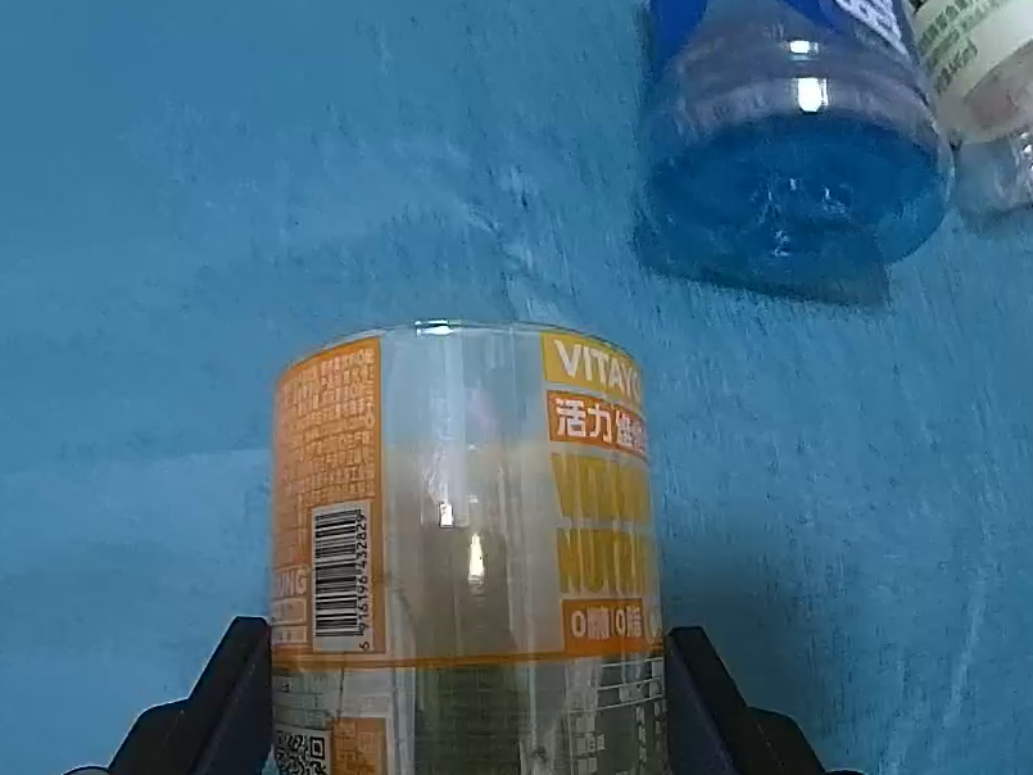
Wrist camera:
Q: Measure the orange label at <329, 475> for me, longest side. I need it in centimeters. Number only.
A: 3.9
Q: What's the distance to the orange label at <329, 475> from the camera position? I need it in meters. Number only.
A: 0.098
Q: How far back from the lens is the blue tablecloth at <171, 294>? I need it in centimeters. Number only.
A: 17.2
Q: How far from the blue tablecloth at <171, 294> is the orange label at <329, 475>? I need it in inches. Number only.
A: 3.9
